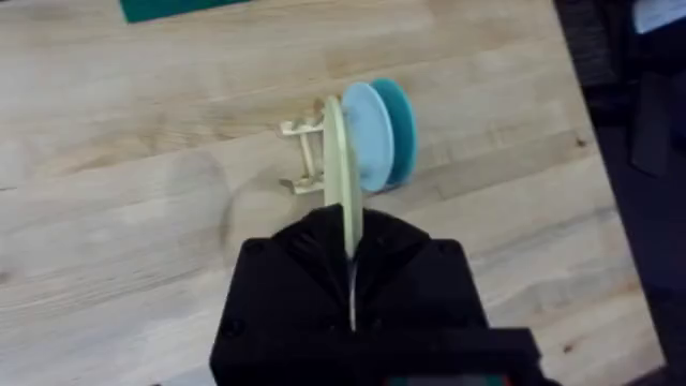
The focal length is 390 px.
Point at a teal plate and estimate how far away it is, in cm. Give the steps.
Pixel: (399, 120)
Edge pixels: (389, 79), (405, 182)
Size in the image = √((405 − 389)² + (182 − 79)²) = 104 px
True size ≈ 10.5 cm
Depth = focal length × true size ÷ size in the image = 390 × 10.5 ÷ 104 = 39.4 cm
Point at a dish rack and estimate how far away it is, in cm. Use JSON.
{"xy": [308, 152], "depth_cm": 45.9}
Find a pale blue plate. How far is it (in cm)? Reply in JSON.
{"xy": [370, 136], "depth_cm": 41.0}
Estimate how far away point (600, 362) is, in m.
0.54
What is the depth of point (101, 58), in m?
0.42
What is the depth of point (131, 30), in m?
0.43
